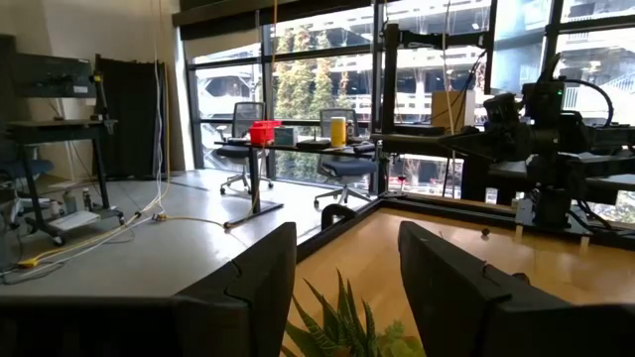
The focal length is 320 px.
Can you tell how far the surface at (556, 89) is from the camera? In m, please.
0.554
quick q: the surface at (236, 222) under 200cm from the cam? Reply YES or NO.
NO
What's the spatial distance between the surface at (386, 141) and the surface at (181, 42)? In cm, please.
394.7
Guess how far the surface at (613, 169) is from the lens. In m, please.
0.636
